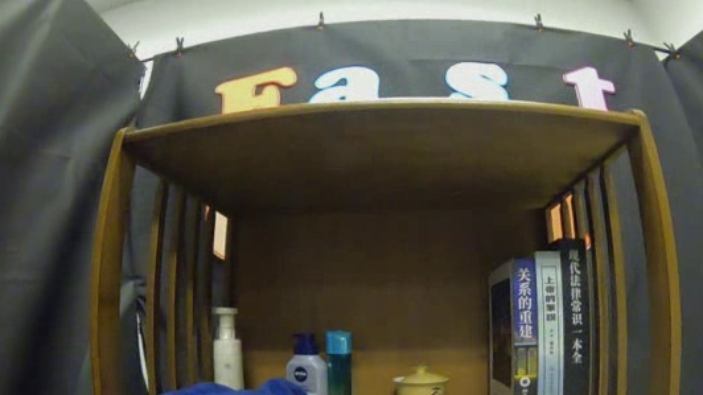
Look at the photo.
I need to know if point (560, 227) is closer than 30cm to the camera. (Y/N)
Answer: N
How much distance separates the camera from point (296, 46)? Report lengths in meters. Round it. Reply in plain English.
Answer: Relative to the camera, point (296, 46) sits at a depth of 1.60m.
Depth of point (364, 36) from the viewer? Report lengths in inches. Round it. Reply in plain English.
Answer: The range from the camera to point (364, 36) is 62in.
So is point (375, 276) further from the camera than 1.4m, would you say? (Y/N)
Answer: N
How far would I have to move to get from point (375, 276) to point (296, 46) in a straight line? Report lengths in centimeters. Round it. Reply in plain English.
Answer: Taking depth into account, point (375, 276) and point (296, 46) are 126cm apart.
